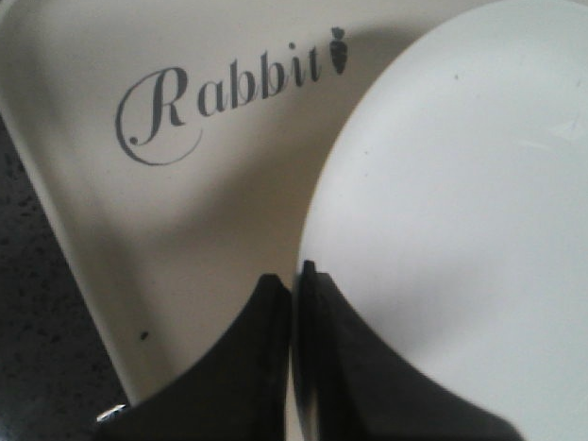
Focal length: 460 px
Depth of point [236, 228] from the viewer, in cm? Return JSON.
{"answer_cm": 17}
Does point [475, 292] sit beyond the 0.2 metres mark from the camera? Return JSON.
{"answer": false}
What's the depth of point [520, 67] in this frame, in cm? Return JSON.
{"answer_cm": 16}
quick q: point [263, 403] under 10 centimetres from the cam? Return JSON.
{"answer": true}
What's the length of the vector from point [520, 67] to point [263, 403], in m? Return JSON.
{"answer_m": 0.14}
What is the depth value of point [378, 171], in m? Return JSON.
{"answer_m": 0.15}
